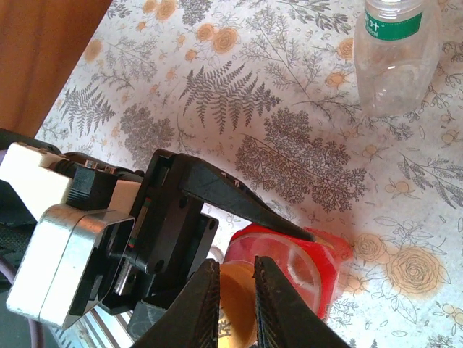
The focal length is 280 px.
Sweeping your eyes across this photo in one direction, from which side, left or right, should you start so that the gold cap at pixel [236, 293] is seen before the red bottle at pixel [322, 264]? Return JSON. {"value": "left"}
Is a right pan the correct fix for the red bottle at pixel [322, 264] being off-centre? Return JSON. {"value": "yes"}
